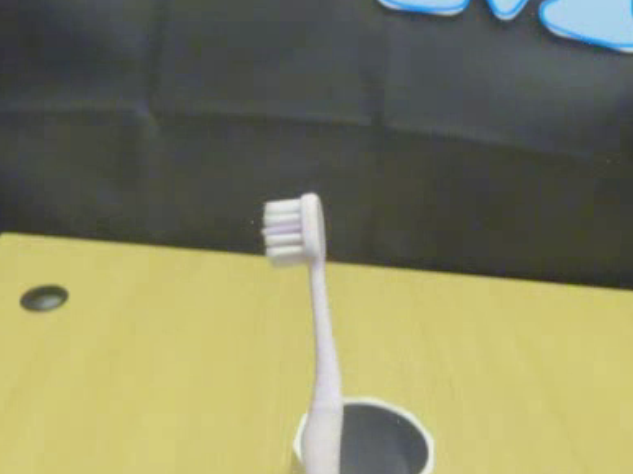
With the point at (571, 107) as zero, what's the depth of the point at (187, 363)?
Approx. -18.4 centimeters
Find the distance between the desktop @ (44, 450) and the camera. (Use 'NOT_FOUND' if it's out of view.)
Approx. 36.9 centimeters
